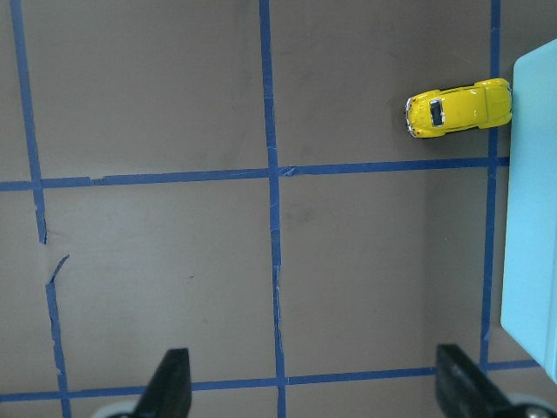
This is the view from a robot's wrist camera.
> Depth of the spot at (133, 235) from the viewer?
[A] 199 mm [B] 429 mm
[B]
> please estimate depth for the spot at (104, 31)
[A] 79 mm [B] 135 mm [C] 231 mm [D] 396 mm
[D]
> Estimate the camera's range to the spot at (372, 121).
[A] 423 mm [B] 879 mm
[A]
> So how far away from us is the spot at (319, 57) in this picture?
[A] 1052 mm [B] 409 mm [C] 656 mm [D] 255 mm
[B]
